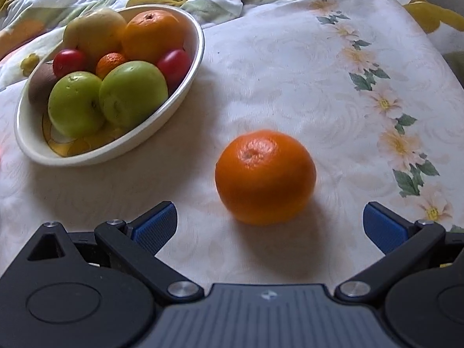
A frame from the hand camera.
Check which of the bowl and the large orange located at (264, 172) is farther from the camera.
bowl
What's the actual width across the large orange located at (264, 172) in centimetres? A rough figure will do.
6
